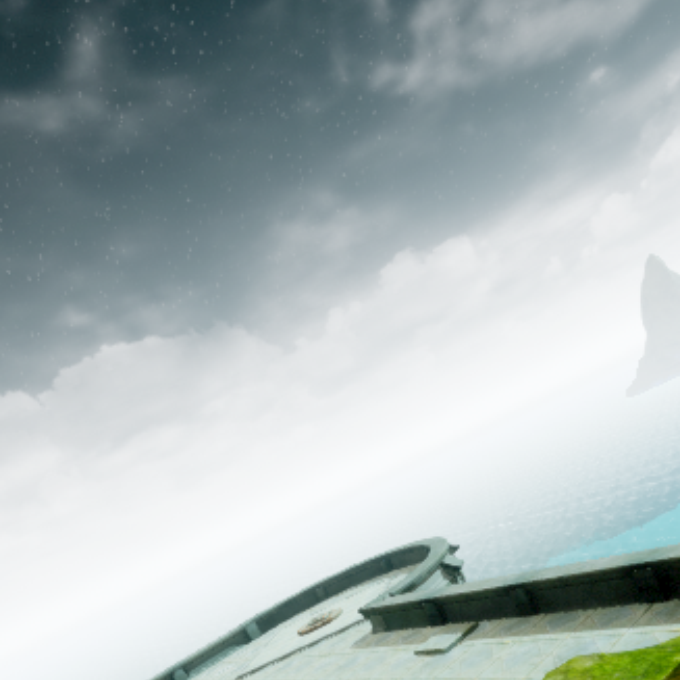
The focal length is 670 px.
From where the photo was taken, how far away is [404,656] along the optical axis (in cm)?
1668

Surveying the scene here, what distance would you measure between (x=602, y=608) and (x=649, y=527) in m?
46.7

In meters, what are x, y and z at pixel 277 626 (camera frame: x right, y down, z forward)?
(-2.89, 13.75, 30.54)

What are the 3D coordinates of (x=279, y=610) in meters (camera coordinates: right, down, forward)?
(-2.83, 13.19, 31.18)

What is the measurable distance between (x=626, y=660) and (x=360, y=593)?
20.5 metres

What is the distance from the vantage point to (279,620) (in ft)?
102

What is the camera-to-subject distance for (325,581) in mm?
31558

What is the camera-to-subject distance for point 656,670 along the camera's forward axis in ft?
26.2

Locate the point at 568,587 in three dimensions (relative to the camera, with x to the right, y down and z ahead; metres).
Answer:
(5.19, 5.63, 13.93)

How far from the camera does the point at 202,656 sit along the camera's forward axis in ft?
94.7

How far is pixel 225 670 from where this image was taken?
2641 cm

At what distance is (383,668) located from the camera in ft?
54.2

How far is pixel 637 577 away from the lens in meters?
12.2

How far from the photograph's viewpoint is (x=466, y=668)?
13616 millimetres
